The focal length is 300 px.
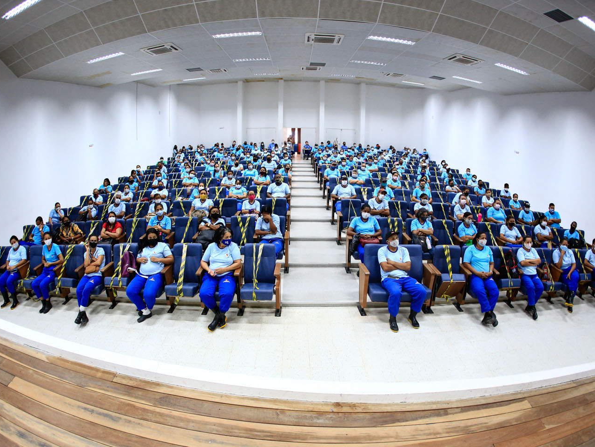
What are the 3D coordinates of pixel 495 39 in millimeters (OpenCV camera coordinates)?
(4420, -4090, 6651)

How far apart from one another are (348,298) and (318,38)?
709 cm

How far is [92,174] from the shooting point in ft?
32.1

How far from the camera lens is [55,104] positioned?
8.40 metres

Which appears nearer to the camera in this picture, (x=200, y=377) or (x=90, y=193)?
(x=200, y=377)

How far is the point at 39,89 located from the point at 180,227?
6.51 metres

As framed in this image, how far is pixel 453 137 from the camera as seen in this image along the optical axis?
14.7 meters

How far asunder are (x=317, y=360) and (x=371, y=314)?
112cm

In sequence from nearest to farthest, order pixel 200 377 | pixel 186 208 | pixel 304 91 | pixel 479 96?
pixel 200 377 → pixel 186 208 → pixel 479 96 → pixel 304 91

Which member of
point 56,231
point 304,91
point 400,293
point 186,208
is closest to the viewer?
point 400,293

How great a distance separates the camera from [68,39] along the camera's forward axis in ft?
21.1

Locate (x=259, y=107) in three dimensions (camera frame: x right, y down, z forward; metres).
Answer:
(-2.29, -6.93, 17.88)

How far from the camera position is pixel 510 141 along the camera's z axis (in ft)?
35.1

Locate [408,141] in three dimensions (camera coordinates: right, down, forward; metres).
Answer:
(6.86, -5.08, 18.47)

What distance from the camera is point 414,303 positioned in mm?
3516

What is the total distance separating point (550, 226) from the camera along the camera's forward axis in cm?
603

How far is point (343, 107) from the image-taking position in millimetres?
18082

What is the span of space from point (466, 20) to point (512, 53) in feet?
5.21

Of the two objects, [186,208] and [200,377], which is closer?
[200,377]

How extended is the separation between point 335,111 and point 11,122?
588 inches

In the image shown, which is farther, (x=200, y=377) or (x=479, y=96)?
(x=479, y=96)

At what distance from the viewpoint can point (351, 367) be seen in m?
2.86

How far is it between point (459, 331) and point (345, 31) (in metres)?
7.02
